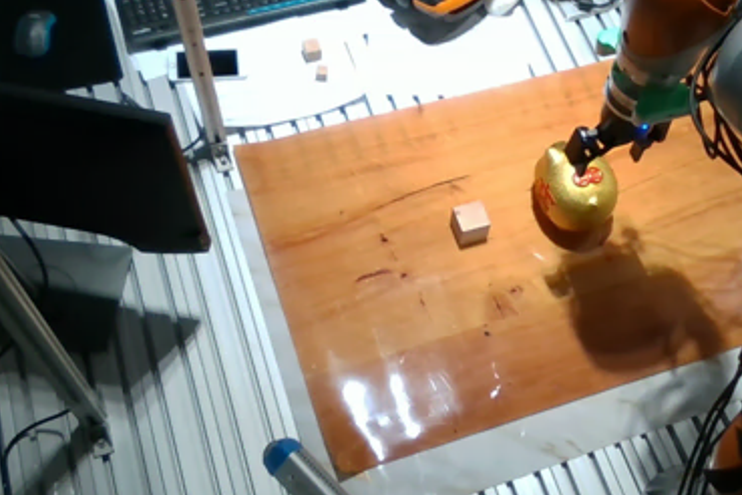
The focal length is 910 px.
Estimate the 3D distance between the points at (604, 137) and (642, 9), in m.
0.26
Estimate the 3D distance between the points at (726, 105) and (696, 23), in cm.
13.7
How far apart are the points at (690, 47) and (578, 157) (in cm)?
27.6
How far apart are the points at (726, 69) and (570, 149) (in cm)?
41.1
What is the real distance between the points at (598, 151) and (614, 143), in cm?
2.7
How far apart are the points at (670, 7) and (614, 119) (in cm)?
25.1
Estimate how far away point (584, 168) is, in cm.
130.4
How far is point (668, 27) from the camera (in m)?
0.99
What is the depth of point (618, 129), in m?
1.21
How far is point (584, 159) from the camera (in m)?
1.28
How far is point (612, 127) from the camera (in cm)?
122.0
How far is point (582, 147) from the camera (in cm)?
124.6
